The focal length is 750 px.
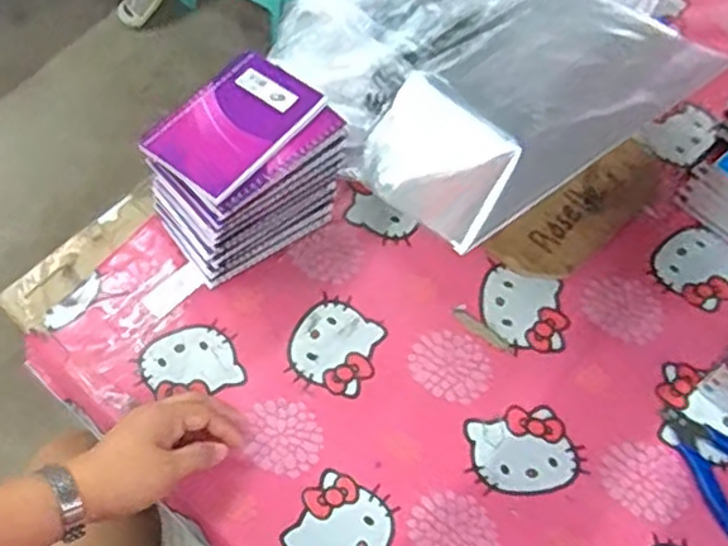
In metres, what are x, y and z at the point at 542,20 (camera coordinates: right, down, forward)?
(0.141, -0.203, 0.694)

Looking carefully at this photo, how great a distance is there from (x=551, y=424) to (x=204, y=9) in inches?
54.20

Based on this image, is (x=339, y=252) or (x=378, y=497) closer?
(x=378, y=497)

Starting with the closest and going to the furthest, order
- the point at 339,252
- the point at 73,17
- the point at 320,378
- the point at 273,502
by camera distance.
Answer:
the point at 273,502 < the point at 320,378 < the point at 339,252 < the point at 73,17

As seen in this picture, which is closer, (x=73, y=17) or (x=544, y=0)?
(x=544, y=0)

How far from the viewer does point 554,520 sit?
1.935 feet

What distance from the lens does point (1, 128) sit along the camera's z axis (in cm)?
158.8

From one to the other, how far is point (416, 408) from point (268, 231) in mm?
193

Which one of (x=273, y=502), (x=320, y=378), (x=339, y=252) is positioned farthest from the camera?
(x=339, y=252)

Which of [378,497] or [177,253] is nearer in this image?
[378,497]

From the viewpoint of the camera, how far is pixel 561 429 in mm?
632

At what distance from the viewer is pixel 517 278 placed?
0.692 m

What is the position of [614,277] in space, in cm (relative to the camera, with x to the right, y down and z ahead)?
(21.2, 0.9, 70.7)

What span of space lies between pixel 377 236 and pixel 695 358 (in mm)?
282

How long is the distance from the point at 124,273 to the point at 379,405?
249mm

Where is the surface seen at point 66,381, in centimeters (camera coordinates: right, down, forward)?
(-24.8, 8.9, 59.2)

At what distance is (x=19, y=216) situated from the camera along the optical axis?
58.83 inches

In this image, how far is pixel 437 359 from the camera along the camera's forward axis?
646mm

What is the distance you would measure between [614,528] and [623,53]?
367 mm

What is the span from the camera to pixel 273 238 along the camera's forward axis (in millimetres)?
660

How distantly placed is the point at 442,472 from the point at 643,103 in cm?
30.9

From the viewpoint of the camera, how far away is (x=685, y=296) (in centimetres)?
71.2

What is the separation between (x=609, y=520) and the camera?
0.598m
